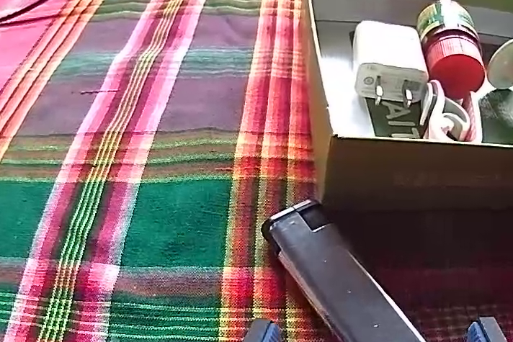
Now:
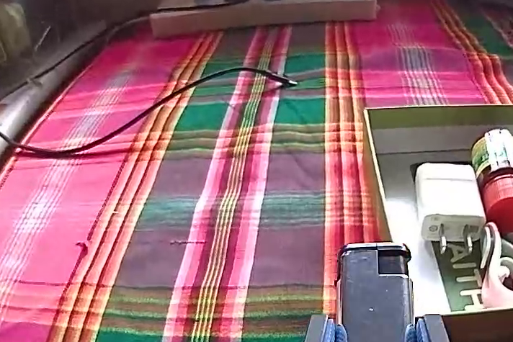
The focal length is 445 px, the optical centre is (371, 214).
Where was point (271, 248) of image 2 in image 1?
[188, 95]
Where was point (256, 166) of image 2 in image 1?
[185, 25]
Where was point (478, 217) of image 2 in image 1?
[420, 71]
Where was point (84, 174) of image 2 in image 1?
[7, 39]
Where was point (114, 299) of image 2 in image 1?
[12, 149]
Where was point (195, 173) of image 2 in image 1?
[120, 31]
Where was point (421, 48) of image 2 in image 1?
out of view
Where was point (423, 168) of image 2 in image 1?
[362, 25]
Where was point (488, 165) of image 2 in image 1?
[433, 27]
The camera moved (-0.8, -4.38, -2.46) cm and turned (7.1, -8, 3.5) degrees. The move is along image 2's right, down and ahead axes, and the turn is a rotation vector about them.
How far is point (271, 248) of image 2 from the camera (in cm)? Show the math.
In image 1: (188, 95)
Lens distortion: too large to triangulate
Depth by eye ~ 22.6 cm
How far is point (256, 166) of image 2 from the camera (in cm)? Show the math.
In image 1: (185, 25)
Lens distortion: too large to triangulate
Depth by eye ~ 27.1 cm
